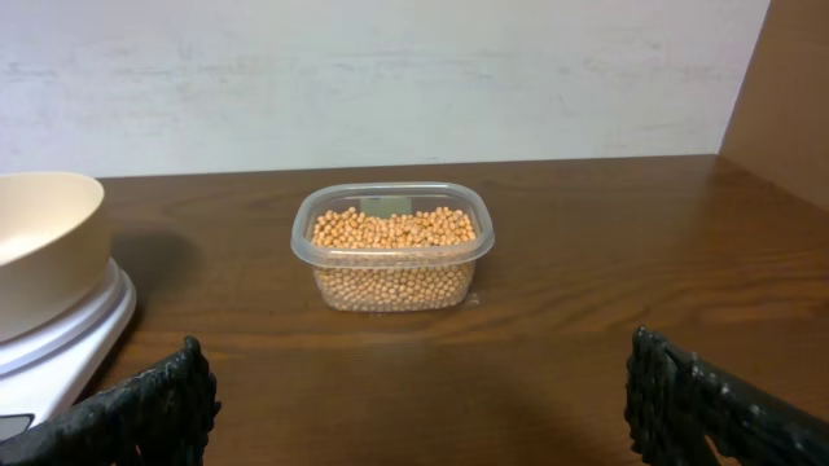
1. How much left-right adjustment before the fingers are lined up with the bowl seen at [53, 220]?
Left: 30.2cm
2. How far is it, along the gripper's heading, from the fingertips to the white scale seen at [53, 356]?
14.7cm
3. How far is the bowl seen at [53, 220] beyond where the jaws currently end, along the gripper axis?
24.8cm
